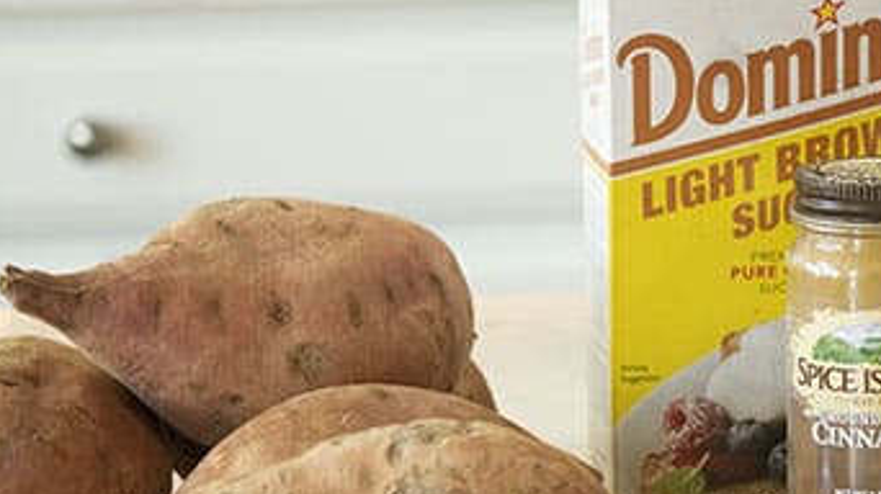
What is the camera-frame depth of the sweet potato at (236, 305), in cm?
89.8
